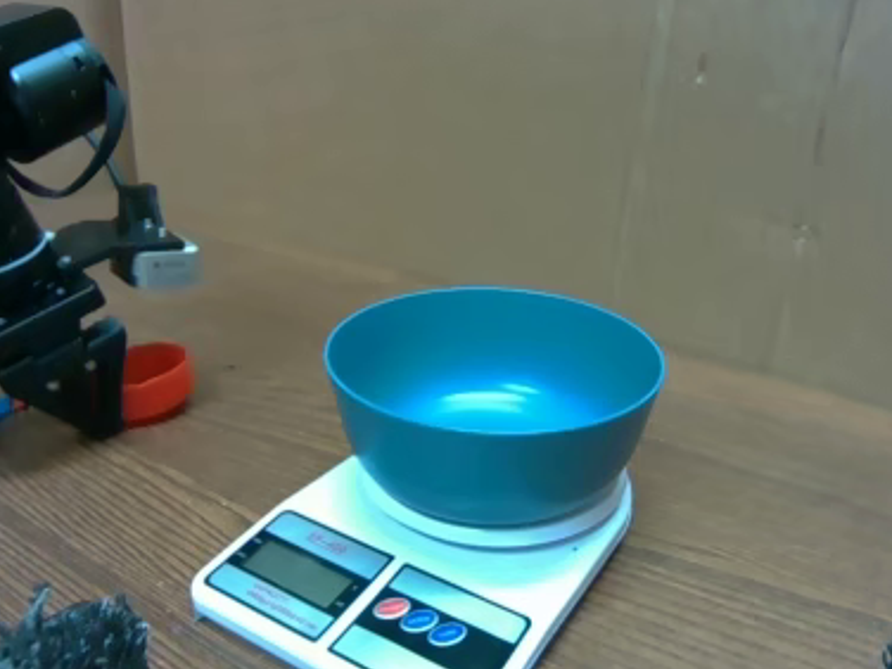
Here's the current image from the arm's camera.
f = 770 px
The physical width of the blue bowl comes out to 136mm.
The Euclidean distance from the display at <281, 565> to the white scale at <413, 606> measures 67mm.
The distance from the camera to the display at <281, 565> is 351mm.
